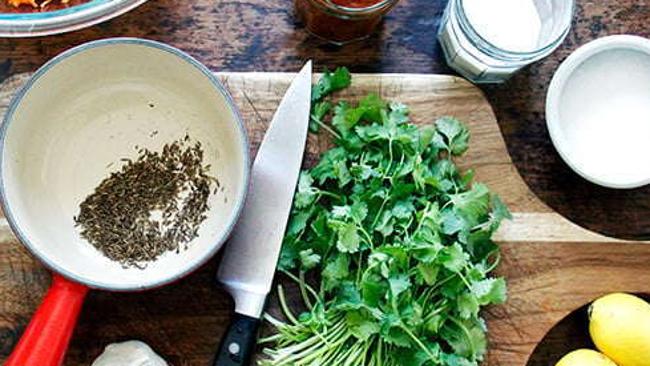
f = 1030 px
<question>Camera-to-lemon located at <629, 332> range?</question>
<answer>The lemon located at <629, 332> is at a depth of 26.7 inches.</answer>
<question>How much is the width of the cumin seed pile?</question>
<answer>The cumin seed pile measures 2.7 inches across.</answer>
